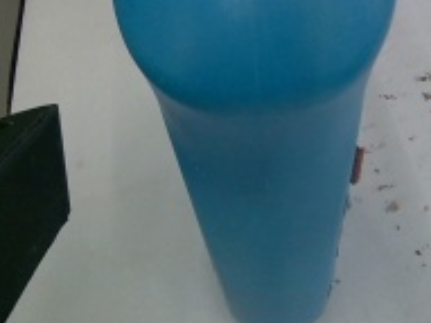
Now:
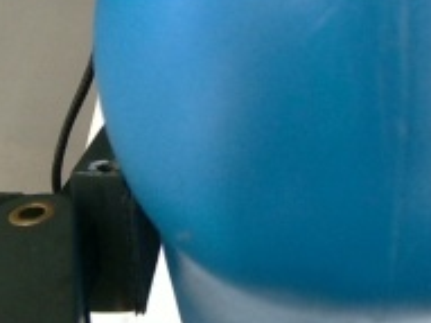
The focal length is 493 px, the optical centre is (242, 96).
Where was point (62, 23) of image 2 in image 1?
[11, 25]
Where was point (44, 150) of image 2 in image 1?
hidden
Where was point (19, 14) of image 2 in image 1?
out of view
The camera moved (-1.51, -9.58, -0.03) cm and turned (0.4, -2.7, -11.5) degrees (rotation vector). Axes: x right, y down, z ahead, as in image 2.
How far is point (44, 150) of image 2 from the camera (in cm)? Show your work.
Match in image 1: hidden, so can't triangulate
Estimated depth ≈ 107.9 cm
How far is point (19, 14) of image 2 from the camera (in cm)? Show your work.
Match in image 1: out of view, so can't triangulate
Estimated depth ≈ 134.3 cm
